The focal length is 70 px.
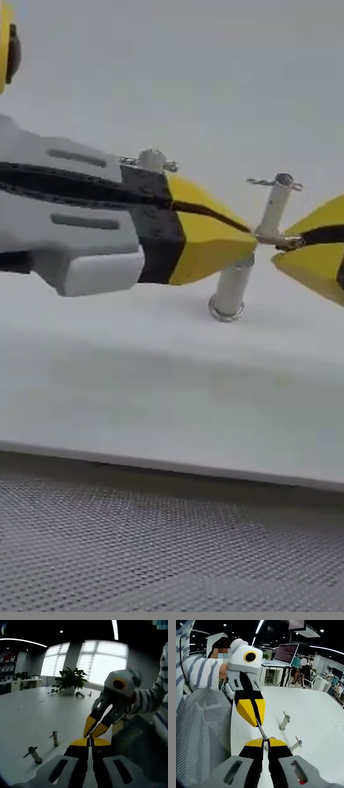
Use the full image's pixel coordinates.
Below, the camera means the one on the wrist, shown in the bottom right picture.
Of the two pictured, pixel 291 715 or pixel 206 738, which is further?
pixel 291 715

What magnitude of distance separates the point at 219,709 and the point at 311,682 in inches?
87.73

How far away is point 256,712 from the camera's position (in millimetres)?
124

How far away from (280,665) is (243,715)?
56.2 centimetres

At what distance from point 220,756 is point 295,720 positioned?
0.326 m

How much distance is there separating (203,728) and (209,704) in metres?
0.090

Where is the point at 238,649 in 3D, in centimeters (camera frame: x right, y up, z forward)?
(-4.3, 10.7, 11.3)

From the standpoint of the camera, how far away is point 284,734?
0.242 metres

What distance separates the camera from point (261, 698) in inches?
5.58

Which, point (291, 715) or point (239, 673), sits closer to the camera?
point (239, 673)

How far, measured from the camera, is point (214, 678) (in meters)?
0.175

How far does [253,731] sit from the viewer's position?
244 millimetres

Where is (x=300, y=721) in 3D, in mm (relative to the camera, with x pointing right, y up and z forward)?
(187, -81, 297)

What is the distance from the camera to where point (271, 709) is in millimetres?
346

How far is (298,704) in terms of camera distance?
405mm

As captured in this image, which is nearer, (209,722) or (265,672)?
(209,722)

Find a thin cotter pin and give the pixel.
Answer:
(261, 730)

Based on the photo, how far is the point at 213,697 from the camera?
0.241 metres
